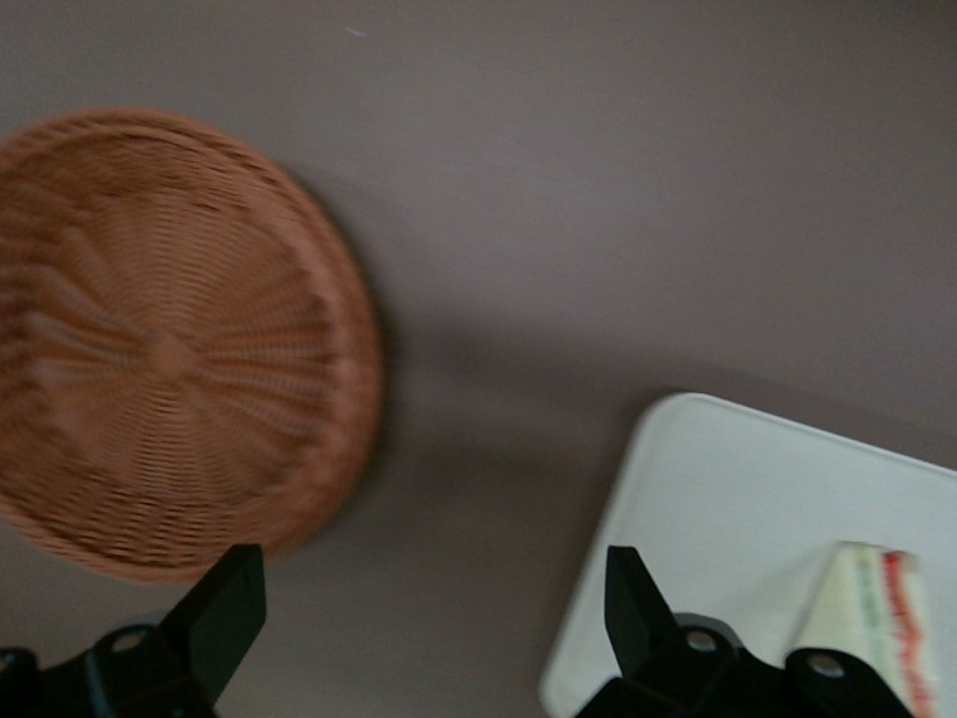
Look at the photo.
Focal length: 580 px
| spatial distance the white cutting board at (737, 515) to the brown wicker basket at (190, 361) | 382mm |
